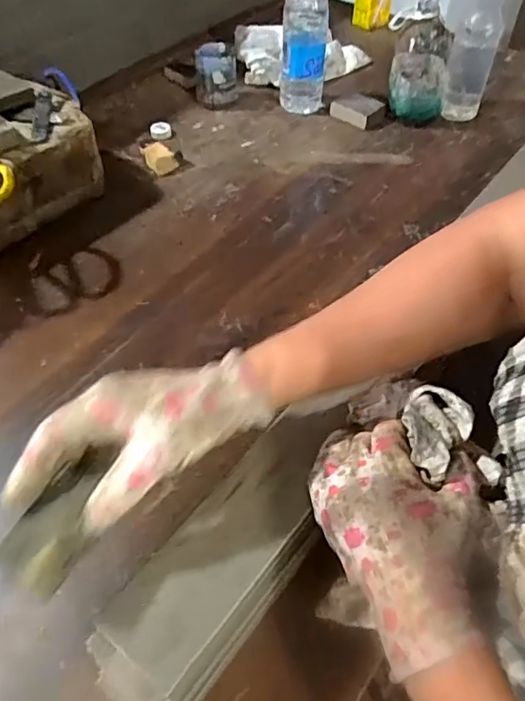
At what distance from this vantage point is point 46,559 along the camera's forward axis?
0.306 m

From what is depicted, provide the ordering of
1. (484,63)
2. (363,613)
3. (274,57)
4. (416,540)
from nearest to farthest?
(416,540) → (363,613) → (484,63) → (274,57)

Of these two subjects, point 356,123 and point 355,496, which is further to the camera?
point 356,123

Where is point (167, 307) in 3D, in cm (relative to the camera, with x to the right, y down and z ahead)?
(-10.3, -4.6, 61.2)

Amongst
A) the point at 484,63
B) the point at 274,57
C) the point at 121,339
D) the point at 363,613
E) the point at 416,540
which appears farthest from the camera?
the point at 274,57

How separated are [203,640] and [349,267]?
43.9 cm

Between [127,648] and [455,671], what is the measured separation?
18.2cm

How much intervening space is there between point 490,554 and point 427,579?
5.9 cm

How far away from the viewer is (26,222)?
2.134ft

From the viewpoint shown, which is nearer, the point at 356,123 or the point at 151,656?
the point at 151,656

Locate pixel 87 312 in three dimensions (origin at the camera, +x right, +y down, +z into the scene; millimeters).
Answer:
(-189, -41, 610)

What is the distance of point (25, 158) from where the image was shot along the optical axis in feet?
2.086

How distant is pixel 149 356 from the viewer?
568 millimetres

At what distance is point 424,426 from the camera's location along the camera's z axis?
351mm

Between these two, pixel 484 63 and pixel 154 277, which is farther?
pixel 484 63

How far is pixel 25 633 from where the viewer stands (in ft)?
1.337

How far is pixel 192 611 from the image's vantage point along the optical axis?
336 millimetres

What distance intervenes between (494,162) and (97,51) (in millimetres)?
698

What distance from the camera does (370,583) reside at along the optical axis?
33.0 centimetres

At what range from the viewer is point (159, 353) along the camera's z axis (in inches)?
22.40

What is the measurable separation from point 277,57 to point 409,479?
79.1 centimetres

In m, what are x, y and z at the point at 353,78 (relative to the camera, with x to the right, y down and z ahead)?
(0.154, -0.460, 0.955)

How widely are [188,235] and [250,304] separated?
5.52 inches
